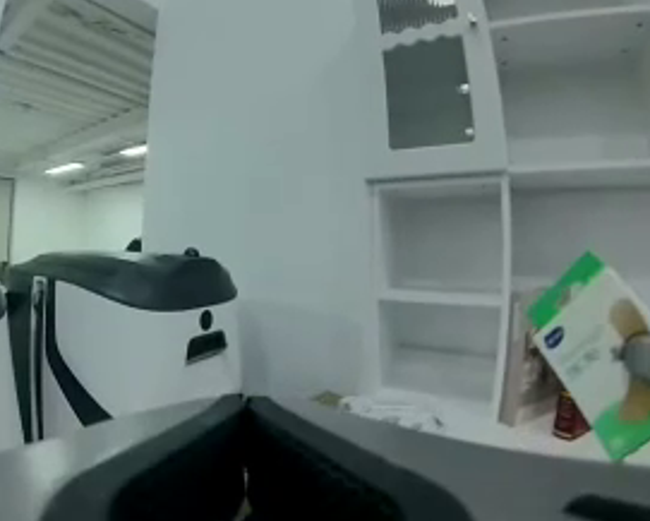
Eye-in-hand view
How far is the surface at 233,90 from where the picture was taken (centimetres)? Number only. 131.7
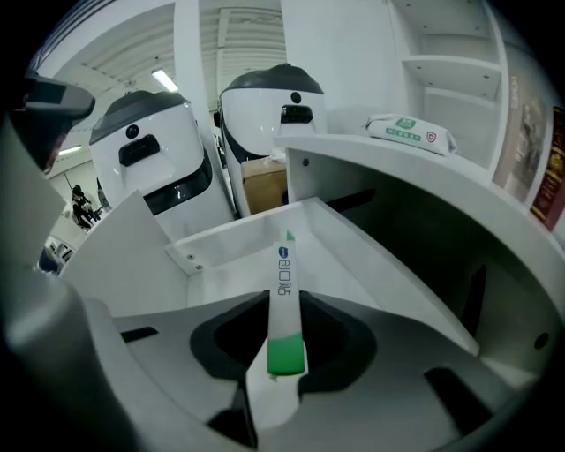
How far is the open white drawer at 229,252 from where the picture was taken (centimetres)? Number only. 24.5
